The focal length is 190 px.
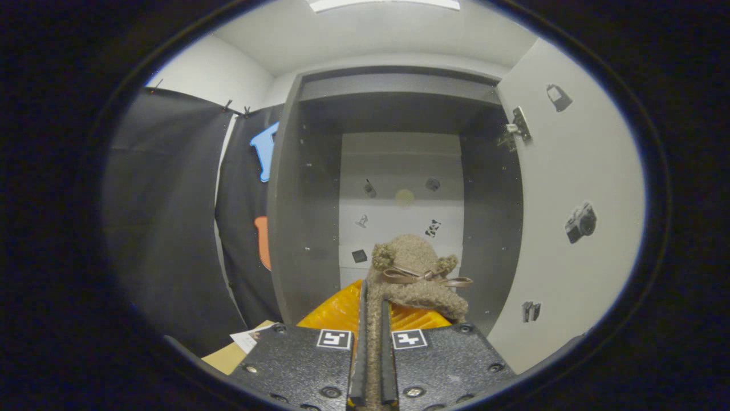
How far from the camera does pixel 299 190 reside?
0.288 metres

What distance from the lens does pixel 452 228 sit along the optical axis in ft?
1.566

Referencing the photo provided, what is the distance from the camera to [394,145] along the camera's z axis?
19.80 inches

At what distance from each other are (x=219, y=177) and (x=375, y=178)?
89.8cm

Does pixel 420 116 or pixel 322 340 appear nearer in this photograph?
pixel 322 340

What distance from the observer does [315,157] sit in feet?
1.129

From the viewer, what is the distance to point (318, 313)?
0.095 m

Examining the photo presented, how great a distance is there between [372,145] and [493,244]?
42.8 centimetres

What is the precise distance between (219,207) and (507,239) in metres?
1.166

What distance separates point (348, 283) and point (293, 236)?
30.6cm

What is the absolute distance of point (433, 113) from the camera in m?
0.338

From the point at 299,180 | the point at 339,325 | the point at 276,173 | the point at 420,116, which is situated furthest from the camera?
the point at 420,116

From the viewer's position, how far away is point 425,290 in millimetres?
113

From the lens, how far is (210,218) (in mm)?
711

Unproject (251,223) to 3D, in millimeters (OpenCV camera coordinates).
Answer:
(-564, 57, 757)

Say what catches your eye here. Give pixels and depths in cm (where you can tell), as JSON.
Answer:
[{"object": "paper card", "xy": [245, 342]}, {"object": "orange ribbed mat", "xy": [342, 311], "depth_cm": 9.8}, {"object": "open shoe cabinet", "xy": [399, 171], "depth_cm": 50.0}, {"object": "fuzzy brown shoe", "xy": [419, 274]}, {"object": "hinge", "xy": [516, 131]}]

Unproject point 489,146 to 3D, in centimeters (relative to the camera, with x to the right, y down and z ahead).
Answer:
(24.9, -15.9, 30.9)

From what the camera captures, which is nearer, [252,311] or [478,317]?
[478,317]
